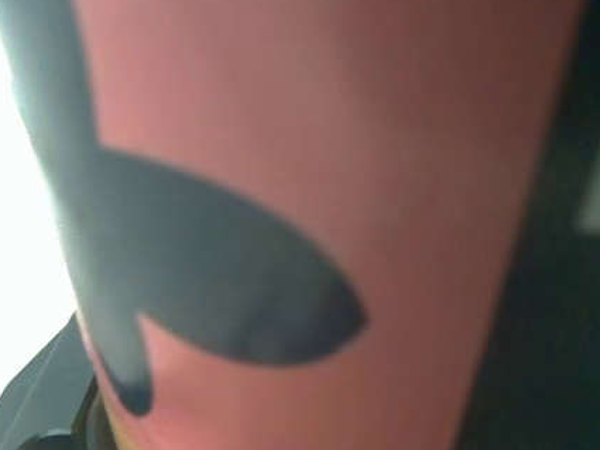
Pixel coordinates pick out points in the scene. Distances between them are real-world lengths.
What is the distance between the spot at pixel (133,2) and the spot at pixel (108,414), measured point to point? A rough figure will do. Around 43 millimeters
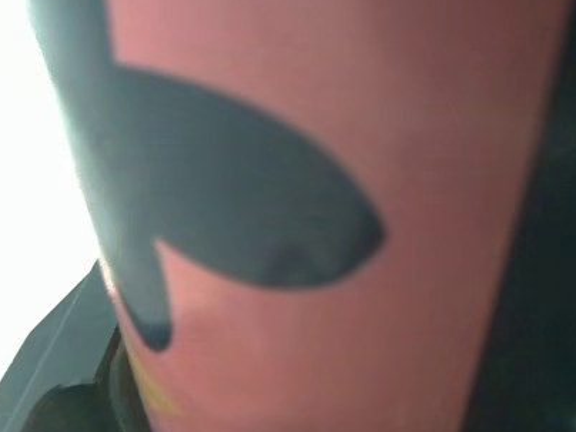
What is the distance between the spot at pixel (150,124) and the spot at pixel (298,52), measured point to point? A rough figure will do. Around 15 millimeters
